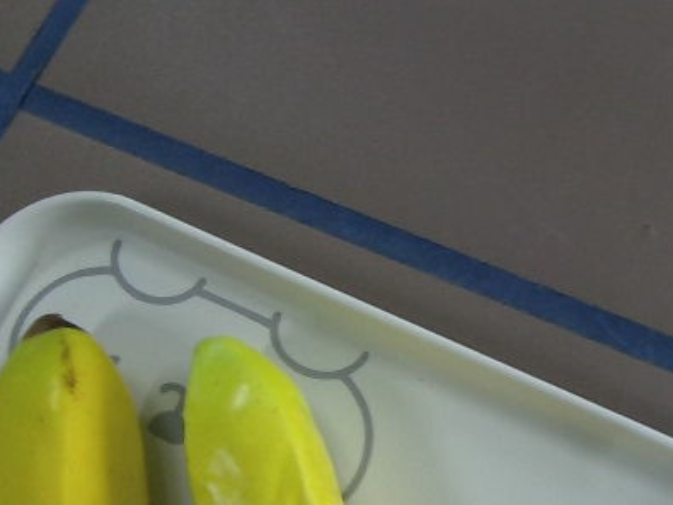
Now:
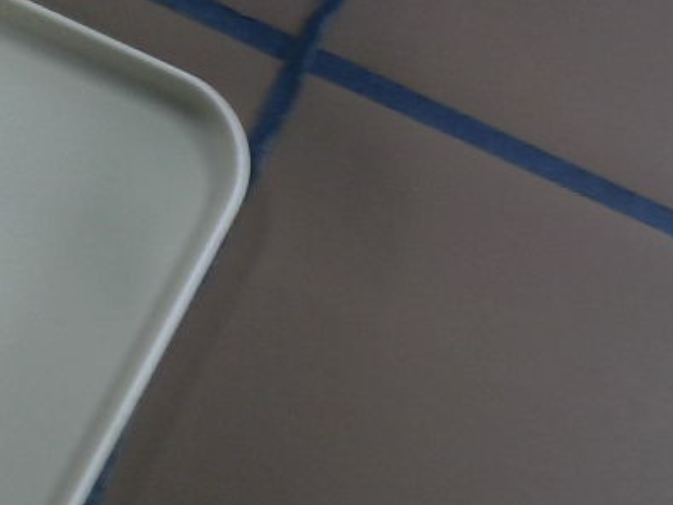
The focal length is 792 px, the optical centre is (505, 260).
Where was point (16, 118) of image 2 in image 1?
out of view
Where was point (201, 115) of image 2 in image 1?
out of view
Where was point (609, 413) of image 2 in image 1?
out of view
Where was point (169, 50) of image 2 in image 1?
out of view
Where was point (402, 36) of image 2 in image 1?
out of view
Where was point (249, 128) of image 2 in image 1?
out of view
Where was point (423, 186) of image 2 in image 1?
out of view
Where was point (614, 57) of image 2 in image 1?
out of view
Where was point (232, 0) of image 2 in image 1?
out of view
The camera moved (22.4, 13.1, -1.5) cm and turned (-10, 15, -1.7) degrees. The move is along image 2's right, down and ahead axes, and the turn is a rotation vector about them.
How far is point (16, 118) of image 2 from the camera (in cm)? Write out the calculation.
Match in image 1: out of view, so can't triangulate
Estimated depth: about 26.0 cm
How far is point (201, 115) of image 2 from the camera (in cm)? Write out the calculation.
Match in image 1: out of view, so can't triangulate
Estimated depth: about 27.1 cm
